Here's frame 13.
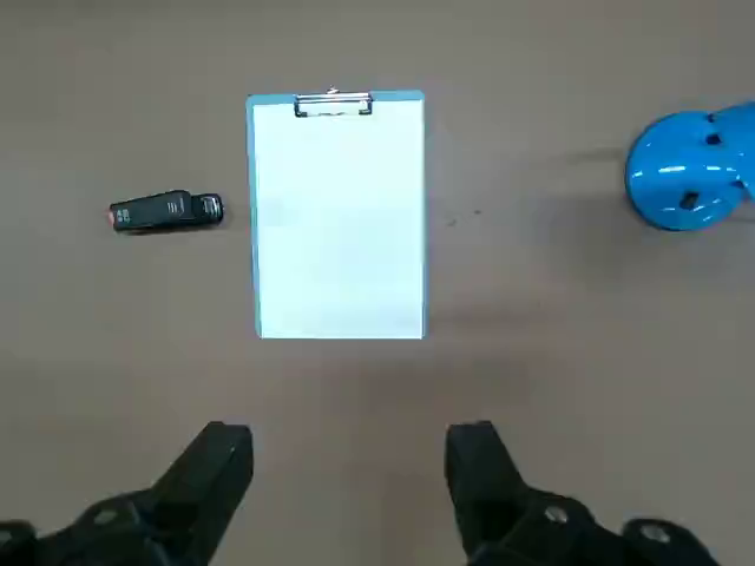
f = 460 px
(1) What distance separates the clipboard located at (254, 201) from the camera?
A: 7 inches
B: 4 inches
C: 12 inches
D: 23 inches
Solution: D
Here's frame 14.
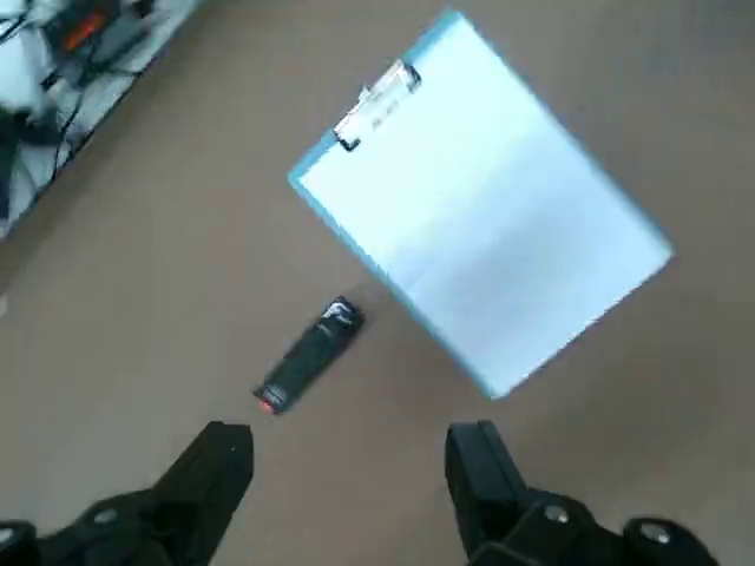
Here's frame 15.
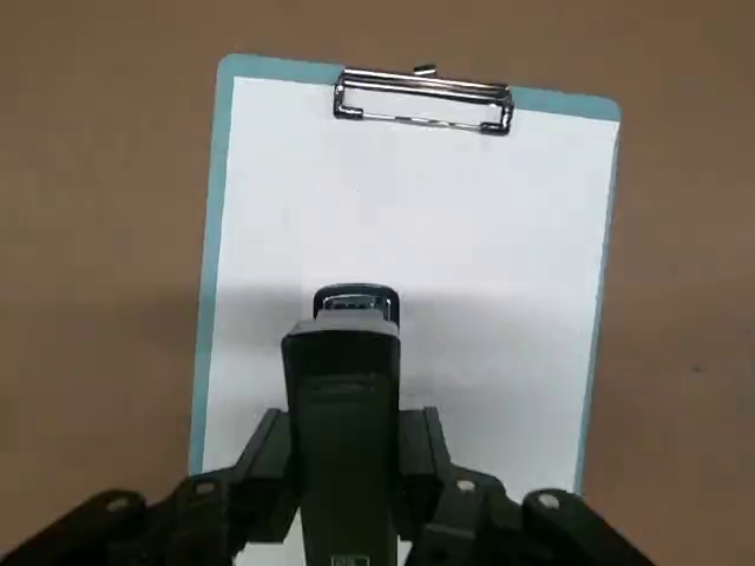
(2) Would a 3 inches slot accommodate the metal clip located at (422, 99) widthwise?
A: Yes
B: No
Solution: A
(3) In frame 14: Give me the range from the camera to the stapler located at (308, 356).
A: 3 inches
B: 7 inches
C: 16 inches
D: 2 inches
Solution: C
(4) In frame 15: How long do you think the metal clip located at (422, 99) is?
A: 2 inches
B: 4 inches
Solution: B
